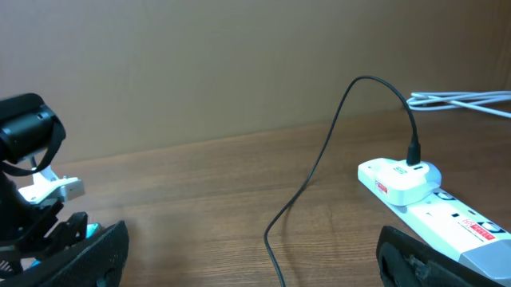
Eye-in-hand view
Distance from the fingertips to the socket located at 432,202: twenty-nine centimetres.
